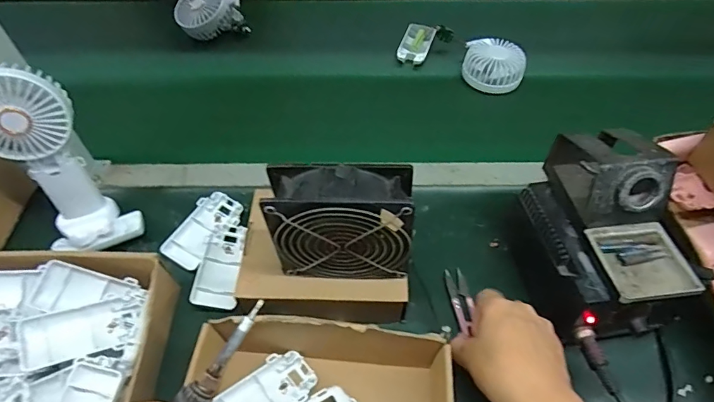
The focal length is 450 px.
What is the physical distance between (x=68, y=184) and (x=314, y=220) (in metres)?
0.306

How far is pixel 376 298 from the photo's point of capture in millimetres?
422

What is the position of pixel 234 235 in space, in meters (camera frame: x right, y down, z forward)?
(-0.138, 0.039, 0.507)

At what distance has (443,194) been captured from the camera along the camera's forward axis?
0.550 meters

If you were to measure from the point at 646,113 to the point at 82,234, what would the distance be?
30.24 inches

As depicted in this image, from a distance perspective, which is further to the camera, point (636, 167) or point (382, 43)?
point (382, 43)

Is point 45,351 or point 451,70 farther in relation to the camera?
point 451,70

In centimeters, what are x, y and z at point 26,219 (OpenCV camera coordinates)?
(-39.0, 2.2, 53.2)

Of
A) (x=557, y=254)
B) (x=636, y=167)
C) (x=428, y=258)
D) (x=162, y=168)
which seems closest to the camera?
(x=636, y=167)

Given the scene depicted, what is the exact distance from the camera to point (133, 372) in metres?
0.364

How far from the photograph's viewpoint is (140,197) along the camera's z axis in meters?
0.548

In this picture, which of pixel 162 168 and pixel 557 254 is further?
pixel 162 168

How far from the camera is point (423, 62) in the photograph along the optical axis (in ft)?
2.306

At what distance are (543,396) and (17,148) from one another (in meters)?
0.512

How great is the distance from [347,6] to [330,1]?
35 mm

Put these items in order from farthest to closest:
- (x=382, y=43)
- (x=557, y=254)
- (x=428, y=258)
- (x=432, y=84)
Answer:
(x=382, y=43), (x=432, y=84), (x=428, y=258), (x=557, y=254)

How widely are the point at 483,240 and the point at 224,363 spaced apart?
12.70 inches

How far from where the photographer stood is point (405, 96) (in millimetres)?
679

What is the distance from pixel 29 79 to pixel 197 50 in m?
0.359

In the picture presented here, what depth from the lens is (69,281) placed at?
420 millimetres

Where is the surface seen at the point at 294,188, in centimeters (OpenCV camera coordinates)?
(-5.0, -1.0, 36.1)

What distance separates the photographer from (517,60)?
0.652 m

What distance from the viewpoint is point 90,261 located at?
1.386 feet
